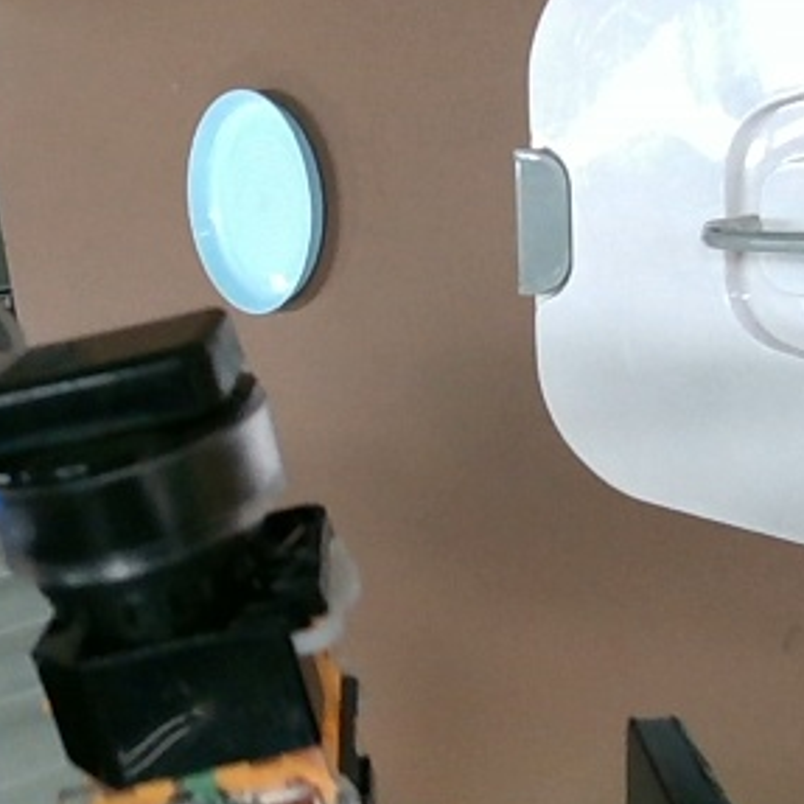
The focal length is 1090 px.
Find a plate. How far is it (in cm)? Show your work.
Pixel: (250, 172)
Edges: (256, 93), (256, 312)
Apparent span = 312 − 93 = 219 px
Actual span ≈ 18.1 cm
Distance from the camera = focal length × actual span ÷ apparent span = 1090 × 18.1 ÷ 219 = 90.1 cm
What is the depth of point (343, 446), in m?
0.884
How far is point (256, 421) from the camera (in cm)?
12.0
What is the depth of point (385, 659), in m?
0.887
